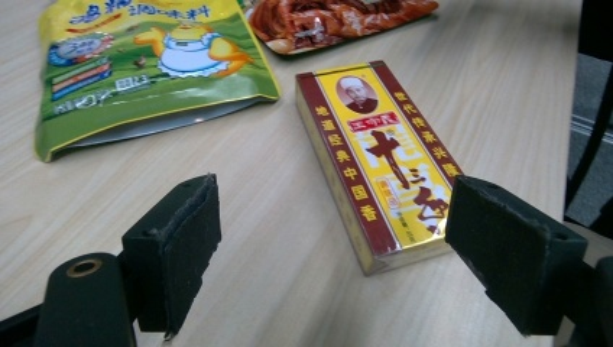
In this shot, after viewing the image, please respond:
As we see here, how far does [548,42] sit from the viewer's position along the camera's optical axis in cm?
26.1

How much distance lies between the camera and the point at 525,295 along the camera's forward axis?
6.9cm

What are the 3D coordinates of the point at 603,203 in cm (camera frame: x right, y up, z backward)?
(87.9, -8.7, -92.2)

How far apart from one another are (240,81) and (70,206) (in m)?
0.116

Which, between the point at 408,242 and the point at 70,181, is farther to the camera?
the point at 70,181

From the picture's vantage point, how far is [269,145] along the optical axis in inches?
7.38

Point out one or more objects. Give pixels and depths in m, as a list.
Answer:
- box [379,159]: 0.153 m

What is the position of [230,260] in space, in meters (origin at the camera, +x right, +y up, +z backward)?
(-0.036, -0.041, -0.147)

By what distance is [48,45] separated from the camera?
0.212m

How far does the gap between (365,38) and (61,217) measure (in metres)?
0.238

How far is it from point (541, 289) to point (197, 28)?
24.3 cm

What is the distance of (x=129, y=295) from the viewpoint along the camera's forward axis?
0.205 feet

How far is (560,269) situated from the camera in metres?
0.064

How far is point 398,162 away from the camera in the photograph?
0.500 feet

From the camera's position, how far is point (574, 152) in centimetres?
101.7

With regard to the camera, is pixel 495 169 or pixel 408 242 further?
pixel 495 169

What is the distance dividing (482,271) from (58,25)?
304mm

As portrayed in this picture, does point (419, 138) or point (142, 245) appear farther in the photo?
point (419, 138)
